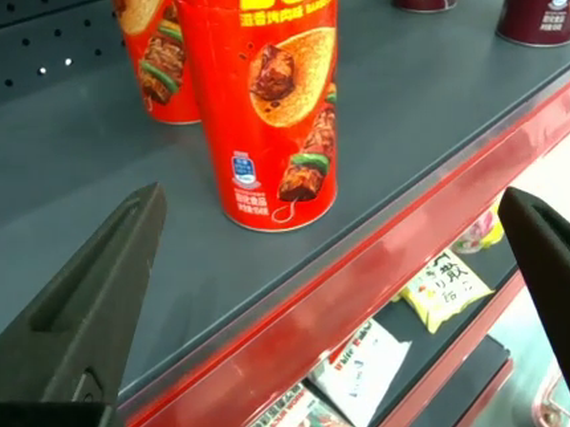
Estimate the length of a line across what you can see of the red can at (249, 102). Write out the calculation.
Physical size ≈ 6.0 cm
Edges: (199, 102), (334, 102)
Size in pixels = 334 − 199 = 135 px
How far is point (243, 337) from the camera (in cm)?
18.9
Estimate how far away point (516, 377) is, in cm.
110.1
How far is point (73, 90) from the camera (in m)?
0.354
